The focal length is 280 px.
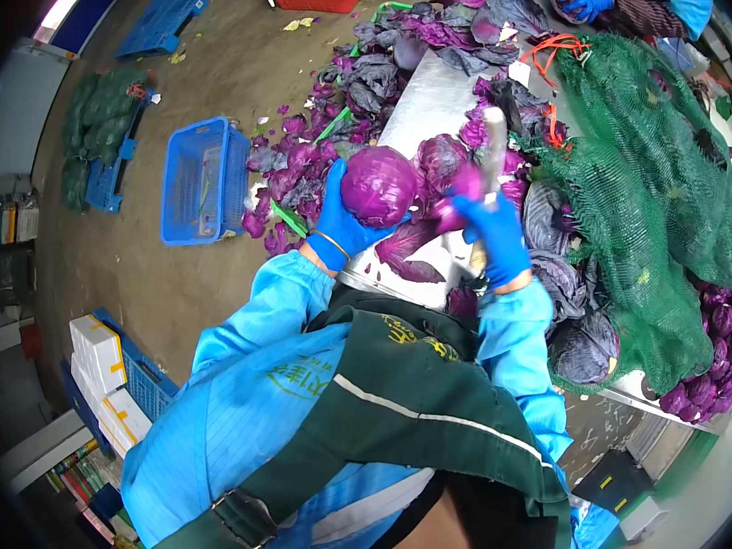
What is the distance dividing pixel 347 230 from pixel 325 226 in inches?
1.30

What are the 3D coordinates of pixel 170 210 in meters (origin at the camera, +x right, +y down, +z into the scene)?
(-1.004, -0.318, 1.150)

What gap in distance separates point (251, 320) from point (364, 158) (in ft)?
0.827

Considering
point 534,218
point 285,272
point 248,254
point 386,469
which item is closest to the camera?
point 386,469

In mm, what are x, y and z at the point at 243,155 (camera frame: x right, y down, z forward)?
(-623, -591, 1222)

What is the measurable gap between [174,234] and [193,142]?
1.637 feet

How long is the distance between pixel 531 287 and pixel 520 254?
4.0 centimetres

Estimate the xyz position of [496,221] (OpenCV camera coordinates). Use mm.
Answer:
(143, -58, 281)

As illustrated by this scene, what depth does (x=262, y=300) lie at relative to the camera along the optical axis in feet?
1.183

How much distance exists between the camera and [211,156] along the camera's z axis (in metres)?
1.314

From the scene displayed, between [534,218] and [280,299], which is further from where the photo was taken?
[534,218]

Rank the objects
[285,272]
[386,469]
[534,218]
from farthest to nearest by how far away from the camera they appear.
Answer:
[534,218], [285,272], [386,469]

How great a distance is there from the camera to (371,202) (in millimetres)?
342

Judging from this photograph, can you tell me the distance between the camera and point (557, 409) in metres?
0.263

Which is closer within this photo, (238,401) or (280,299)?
(238,401)

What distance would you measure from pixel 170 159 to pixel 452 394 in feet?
4.937

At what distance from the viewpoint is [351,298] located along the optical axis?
0.464 meters

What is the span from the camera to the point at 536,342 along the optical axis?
0.280 m

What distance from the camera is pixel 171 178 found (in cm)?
110.0

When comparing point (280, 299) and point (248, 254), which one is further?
point (248, 254)

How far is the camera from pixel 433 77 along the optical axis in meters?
0.464

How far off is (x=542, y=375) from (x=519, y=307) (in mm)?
106

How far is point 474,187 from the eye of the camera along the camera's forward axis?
292 mm
